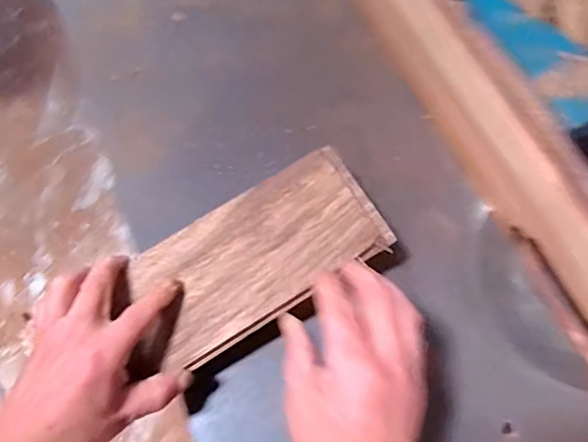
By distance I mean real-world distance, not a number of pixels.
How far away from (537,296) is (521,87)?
179 millimetres

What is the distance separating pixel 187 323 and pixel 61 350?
9.6 centimetres

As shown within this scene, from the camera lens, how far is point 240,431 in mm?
424

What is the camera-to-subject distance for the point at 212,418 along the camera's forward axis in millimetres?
426

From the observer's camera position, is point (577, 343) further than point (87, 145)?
No

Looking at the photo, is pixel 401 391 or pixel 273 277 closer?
pixel 401 391

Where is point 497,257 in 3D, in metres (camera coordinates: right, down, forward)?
(0.185, 0.034, 0.475)

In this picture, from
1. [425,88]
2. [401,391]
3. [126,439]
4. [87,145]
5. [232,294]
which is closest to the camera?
[401,391]

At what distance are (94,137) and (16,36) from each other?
57.9 centimetres

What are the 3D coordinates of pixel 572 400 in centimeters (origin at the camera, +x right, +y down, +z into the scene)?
(23.0, 14.8, 43.2)

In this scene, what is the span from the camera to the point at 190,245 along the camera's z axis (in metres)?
0.428

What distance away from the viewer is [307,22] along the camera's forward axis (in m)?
0.595

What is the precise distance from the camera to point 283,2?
23.22 inches

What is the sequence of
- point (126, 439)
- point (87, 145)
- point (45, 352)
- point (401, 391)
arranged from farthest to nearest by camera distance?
point (87, 145) → point (126, 439) → point (45, 352) → point (401, 391)

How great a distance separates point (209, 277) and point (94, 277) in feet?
0.286

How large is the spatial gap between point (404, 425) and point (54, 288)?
0.265 m

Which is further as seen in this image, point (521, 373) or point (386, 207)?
point (386, 207)

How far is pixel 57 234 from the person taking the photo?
4.433 ft

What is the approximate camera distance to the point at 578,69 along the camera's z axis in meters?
0.410

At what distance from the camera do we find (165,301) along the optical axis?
0.396 meters

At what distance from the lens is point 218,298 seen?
0.417 metres

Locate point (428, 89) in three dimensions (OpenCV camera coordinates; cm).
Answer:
(12.7, -12.4, 49.3)

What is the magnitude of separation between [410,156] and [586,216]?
183mm
